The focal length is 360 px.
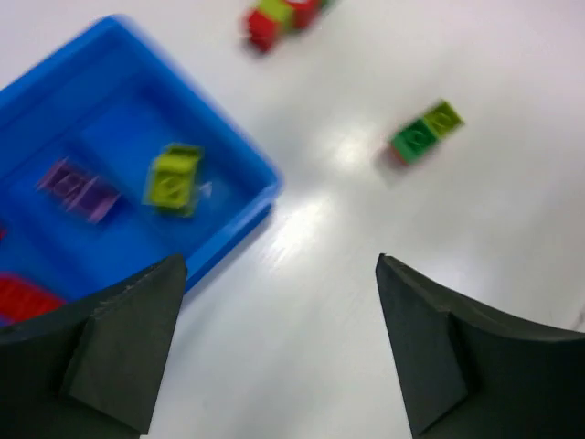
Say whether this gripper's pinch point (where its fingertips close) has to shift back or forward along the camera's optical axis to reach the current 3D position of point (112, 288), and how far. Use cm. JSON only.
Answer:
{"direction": "back", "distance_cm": 4.2}

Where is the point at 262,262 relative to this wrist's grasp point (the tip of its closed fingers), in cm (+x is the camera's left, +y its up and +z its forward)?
(2.4, -2.1, 18.6)

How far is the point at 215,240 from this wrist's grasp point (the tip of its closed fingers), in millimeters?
114

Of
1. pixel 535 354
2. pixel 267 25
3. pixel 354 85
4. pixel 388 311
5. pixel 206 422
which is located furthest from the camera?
pixel 354 85

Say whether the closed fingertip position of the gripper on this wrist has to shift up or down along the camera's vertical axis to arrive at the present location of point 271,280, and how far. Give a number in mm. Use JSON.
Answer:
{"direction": "down", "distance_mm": 37}

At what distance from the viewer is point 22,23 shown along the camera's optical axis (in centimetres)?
36.0

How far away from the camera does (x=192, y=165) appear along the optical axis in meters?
0.31

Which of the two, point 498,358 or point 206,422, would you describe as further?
point 206,422

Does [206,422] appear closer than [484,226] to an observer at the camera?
Yes

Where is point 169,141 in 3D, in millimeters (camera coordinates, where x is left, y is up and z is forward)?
(122, 76, 345)

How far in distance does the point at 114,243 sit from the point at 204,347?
125 mm

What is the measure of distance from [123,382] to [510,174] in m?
0.39

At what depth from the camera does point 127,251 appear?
325 millimetres

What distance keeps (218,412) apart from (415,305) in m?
0.27

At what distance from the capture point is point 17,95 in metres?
0.26

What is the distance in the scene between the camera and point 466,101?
1.249 ft

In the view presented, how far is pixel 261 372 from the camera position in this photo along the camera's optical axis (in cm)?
31.8

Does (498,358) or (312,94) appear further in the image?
(312,94)

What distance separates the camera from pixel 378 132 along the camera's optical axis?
367mm

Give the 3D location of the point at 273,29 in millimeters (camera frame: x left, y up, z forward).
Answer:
(22, 187, 350)

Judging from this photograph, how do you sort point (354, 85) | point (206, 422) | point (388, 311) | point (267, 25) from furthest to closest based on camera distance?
point (354, 85) → point (267, 25) → point (206, 422) → point (388, 311)

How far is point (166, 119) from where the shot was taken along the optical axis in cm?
34.2

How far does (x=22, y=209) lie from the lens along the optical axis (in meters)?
0.32

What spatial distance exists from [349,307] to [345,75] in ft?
0.78

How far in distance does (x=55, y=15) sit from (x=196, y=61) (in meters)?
0.15

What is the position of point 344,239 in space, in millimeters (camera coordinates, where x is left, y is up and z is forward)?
(-46, -18, 344)

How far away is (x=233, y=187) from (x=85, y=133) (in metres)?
0.15
